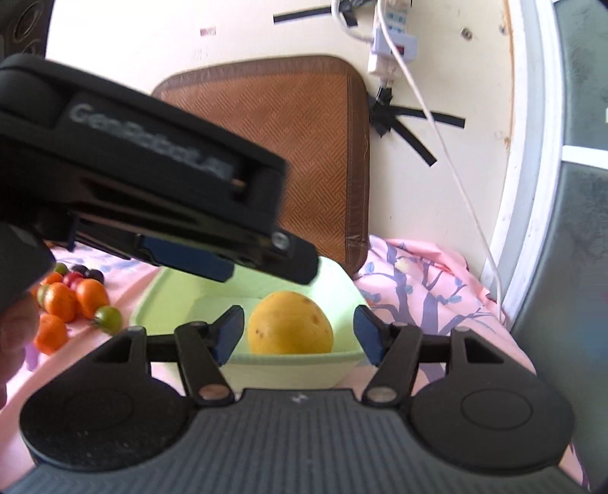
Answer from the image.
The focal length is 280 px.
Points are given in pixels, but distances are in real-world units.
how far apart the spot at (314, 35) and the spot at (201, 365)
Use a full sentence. Between the spot at (314, 35) and the spot at (201, 365), the distance is 0.481 m.
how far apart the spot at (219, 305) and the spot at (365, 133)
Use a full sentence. Between the spot at (219, 305) and the spot at (365, 133), the distance is 0.316 m.
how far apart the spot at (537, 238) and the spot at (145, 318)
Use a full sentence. Between the spot at (537, 238) and the spot at (145, 318), the distance is 0.490 m.
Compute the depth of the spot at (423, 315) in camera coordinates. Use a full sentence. Judging by eye, the spot at (423, 315) is 0.293 m from the camera.
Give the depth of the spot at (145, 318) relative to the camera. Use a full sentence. In camera coordinates, the spot at (145, 318) has a depth of 0.178 m.
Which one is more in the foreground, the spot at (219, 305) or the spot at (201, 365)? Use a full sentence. Comparing the spot at (219, 305) with the spot at (201, 365), the nearer to the camera is the spot at (201, 365).
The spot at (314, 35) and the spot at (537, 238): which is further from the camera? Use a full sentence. Of the spot at (314, 35) and the spot at (537, 238), the one sitting further away is the spot at (314, 35).
